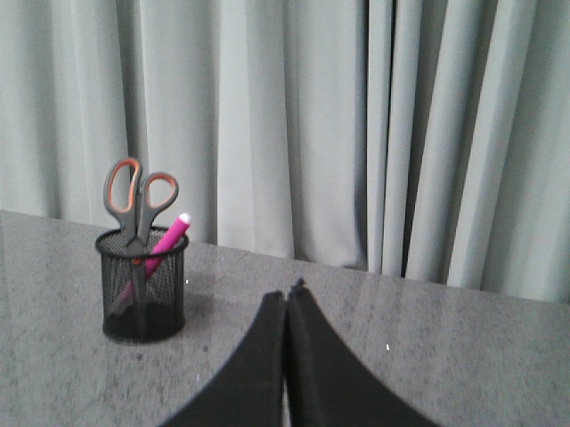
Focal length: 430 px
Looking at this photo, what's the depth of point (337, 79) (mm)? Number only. 632
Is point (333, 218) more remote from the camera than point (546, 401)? Yes
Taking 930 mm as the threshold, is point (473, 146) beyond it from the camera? No
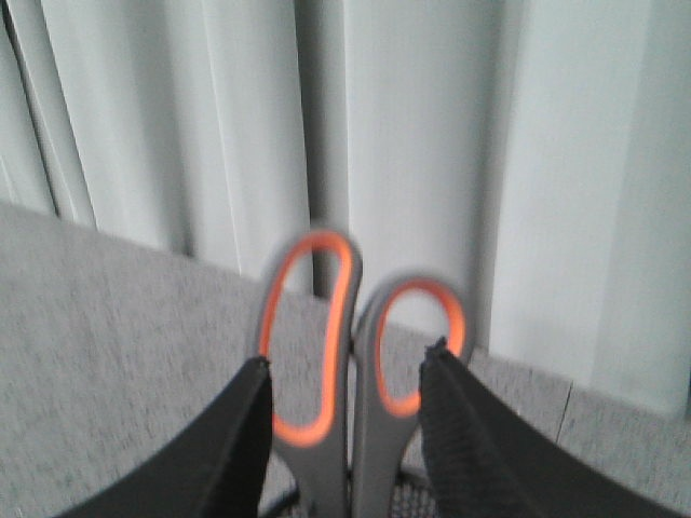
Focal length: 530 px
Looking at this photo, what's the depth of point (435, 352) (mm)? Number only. 112
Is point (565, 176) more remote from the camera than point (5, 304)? No
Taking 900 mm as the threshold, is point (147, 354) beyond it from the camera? No
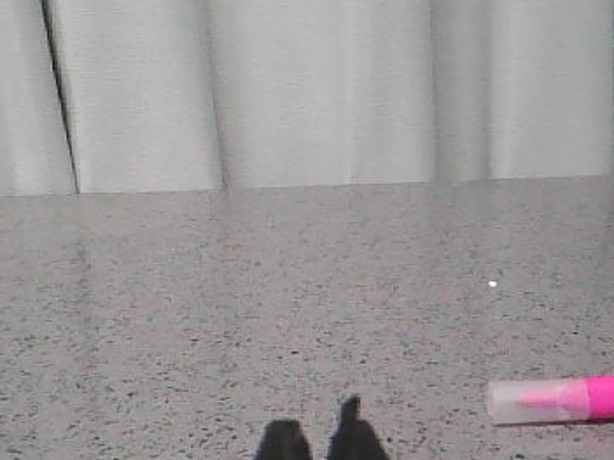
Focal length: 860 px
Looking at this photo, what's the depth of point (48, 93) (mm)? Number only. 607
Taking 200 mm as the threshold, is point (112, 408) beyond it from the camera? Yes
